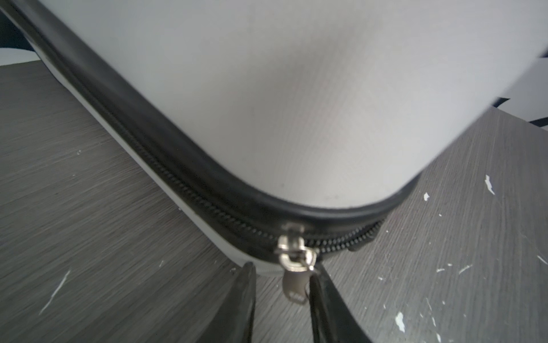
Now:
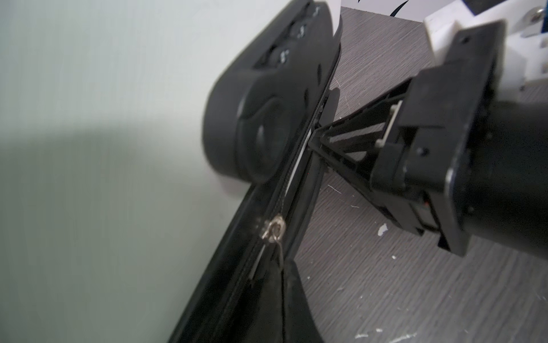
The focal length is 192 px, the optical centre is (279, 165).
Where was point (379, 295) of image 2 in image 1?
[443, 243]
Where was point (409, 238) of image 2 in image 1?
[446, 205]
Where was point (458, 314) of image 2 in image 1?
[490, 252]
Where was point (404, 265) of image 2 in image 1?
[450, 223]
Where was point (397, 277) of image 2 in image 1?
[448, 230]
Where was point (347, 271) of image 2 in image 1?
[416, 227]
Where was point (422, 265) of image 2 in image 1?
[460, 222]
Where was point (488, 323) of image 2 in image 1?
[507, 256]
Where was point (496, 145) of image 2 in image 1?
out of view
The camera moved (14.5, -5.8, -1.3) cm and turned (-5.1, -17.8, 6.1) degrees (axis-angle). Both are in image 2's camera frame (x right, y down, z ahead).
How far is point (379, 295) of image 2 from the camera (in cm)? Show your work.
Match in image 1: (443, 243)
Lens distortion: small, but non-square pixels can throw off triangulation
Estimated depth ≈ 15.2 cm
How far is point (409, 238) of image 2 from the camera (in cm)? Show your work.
Match in image 1: (446, 205)
Lens distortion: small
Corrected for the turn = (446, 205) rotated by (5.1, 17.8, -6.1) degrees = (597, 172)
Shift in x = 597 − 409 = 188 px
Pixels from centre = 597 − 279 = 318 px
Depth = (focal length × move right − pixels from centre × move ahead) / shift = (192 × 14.5 − 318 × (-1.3)) / 188 = (2784 − (-413.4)) / 188 = 3197.4 / 188 = 17.0 cm
